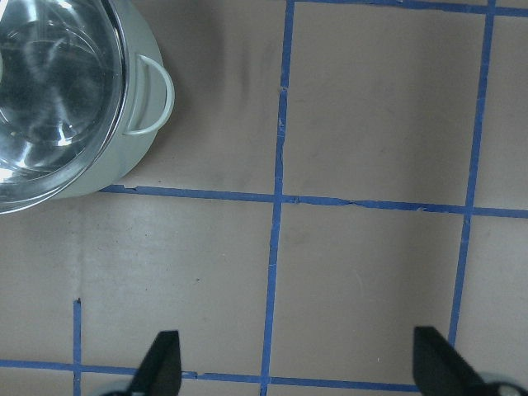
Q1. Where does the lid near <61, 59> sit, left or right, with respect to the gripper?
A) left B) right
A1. A) left

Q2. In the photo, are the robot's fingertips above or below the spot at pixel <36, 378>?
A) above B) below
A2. A) above

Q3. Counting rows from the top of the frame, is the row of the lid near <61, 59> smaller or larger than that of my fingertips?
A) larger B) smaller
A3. B) smaller

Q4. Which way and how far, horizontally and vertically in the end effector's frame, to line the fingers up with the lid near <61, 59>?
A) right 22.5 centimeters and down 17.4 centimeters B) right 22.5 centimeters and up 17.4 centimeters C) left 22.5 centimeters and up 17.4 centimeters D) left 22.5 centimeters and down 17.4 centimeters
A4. C) left 22.5 centimeters and up 17.4 centimeters

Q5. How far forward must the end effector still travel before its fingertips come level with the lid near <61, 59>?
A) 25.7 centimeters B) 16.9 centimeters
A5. A) 25.7 centimeters

